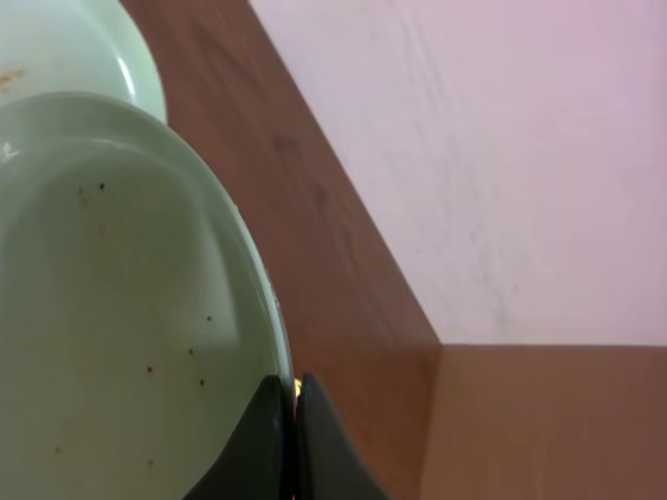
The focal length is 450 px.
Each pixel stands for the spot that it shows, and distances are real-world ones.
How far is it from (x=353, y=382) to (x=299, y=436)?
1.772 ft

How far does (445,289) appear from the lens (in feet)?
2.468

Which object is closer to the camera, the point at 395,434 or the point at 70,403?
the point at 70,403

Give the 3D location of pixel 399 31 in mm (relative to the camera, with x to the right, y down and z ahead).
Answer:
(65, -221, 462)

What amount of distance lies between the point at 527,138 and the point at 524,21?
13.3 centimetres

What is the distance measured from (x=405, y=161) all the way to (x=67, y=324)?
0.504 metres

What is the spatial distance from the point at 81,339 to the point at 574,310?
71.7 centimetres

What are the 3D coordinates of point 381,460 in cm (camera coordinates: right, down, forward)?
(6.5, 29.2, 63.5)

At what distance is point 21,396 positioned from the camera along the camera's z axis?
5.47 inches

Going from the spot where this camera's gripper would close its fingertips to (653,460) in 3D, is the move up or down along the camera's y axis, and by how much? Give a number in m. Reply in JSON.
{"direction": "down", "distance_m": 0.231}

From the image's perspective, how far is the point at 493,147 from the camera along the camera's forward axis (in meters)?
0.544

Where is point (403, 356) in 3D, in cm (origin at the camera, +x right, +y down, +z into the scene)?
(11.0, 17.1, 74.2)

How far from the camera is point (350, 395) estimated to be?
0.579 meters

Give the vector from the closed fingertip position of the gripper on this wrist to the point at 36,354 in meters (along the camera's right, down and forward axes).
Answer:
(-0.088, 0.001, 0.045)

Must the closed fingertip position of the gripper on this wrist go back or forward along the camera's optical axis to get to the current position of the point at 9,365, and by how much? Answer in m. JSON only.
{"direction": "forward", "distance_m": 0.047}

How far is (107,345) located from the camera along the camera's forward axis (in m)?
0.134

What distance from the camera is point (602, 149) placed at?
515mm

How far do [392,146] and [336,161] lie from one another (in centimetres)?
8.0

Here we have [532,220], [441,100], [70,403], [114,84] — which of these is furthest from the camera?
[532,220]

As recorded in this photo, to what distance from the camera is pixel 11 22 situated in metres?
0.235

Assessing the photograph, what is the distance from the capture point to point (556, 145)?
524mm

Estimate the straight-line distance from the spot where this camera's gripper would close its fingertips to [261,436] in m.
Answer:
0.029

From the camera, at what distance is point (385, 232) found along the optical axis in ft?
2.284

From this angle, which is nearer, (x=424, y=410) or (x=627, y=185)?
(x=627, y=185)

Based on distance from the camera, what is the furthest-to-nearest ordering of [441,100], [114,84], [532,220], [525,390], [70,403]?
1. [525,390]
2. [532,220]
3. [441,100]
4. [114,84]
5. [70,403]

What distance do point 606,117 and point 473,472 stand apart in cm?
50.9

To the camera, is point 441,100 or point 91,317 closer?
point 91,317
